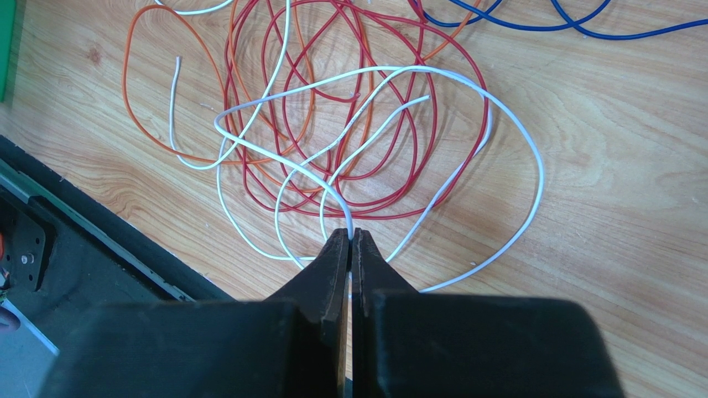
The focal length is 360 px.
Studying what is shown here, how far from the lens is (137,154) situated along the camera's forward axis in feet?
0.928

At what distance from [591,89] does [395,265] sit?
129 mm

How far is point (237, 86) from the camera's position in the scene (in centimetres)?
23.9

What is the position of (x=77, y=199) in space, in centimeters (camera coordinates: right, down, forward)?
(-25.3, 0.2, 32.8)

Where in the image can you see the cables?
[332,80]

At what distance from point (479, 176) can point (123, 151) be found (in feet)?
0.901

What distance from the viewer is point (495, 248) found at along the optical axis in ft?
0.597

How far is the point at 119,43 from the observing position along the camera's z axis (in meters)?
0.281

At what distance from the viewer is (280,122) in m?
0.227

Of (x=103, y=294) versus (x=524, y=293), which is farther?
(x=103, y=294)

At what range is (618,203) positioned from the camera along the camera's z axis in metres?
0.160

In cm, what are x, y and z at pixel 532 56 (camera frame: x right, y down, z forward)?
(8.7, -6.7, 16.8)

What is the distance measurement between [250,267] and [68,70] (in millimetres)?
248

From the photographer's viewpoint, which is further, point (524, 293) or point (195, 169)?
point (195, 169)

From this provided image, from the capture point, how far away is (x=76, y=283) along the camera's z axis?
0.324 metres

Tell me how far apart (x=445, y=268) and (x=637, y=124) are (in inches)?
4.30

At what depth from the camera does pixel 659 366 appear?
6.24 inches

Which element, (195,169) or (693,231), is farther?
(195,169)
